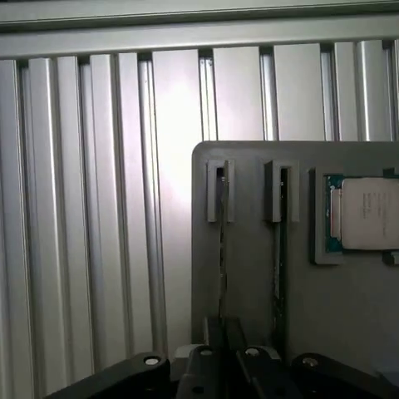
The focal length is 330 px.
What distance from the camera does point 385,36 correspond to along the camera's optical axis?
0.704 ft

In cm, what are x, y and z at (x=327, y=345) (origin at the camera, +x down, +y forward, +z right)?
(9.1, 20.1, 7.9)

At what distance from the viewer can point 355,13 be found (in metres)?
0.220

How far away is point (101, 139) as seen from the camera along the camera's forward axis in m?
0.213

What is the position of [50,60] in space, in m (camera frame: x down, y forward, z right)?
(-0.092, 0.214, -0.098)

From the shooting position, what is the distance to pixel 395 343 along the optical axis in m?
0.201

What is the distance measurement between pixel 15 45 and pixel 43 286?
160 mm

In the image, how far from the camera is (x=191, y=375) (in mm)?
92

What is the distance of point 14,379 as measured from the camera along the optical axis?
209 millimetres

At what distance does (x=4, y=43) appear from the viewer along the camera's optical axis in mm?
214

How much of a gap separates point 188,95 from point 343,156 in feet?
0.343

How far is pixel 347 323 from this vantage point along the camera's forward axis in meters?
0.201

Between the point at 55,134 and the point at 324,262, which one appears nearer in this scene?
the point at 324,262

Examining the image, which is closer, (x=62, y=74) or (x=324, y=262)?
(x=324, y=262)

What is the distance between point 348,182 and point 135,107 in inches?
5.51

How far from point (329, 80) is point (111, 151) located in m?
0.151

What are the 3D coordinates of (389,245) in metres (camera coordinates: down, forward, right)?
(0.027, 0.189, 0.110)

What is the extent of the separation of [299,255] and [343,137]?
0.268ft

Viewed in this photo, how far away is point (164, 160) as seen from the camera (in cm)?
21.2

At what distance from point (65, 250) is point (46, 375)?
0.083 metres
